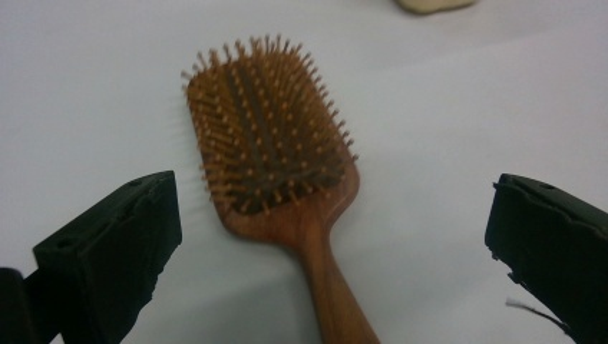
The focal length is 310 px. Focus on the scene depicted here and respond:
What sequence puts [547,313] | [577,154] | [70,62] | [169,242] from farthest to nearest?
[70,62] > [577,154] > [547,313] > [169,242]

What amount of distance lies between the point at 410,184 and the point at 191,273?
136 millimetres

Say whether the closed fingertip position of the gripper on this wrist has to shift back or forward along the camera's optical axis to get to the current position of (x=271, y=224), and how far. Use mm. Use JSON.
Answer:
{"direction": "forward", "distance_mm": 48}

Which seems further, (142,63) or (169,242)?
(142,63)

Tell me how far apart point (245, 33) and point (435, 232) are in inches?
7.94

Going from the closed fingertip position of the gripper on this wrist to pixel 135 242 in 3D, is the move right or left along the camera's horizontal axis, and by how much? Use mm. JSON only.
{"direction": "left", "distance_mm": 48}

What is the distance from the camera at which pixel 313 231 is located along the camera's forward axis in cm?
15.9

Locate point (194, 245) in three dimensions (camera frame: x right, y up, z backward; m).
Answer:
(-0.060, -0.041, -0.172)

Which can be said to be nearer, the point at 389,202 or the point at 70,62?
the point at 389,202

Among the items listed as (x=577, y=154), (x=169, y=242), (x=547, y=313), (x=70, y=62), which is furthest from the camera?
(x=70, y=62)

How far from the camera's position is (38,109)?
0.21 m

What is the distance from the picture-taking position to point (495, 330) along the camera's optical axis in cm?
15.5

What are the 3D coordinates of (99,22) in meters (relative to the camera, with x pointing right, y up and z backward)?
(-0.165, 0.122, -0.251)

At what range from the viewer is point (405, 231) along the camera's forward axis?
0.18 m

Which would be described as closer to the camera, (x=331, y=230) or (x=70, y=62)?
(x=331, y=230)

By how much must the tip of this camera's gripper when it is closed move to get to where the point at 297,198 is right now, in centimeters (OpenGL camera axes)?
(-1.3, -0.8, -5.2)

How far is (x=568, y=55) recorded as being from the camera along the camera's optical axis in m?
0.24

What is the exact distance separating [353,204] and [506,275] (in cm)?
9.0

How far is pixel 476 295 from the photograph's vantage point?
0.532 ft

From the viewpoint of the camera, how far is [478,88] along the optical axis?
22.5 centimetres

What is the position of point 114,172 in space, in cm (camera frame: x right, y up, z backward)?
(-11.7, -0.1, -19.1)

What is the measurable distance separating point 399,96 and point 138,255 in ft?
0.65

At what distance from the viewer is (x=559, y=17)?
0.26 meters

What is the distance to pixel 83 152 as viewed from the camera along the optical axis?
0.647ft

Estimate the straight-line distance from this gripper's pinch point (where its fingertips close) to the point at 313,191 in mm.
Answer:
54

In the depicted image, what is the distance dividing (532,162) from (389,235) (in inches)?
4.33

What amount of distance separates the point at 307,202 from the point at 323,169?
2.0 cm
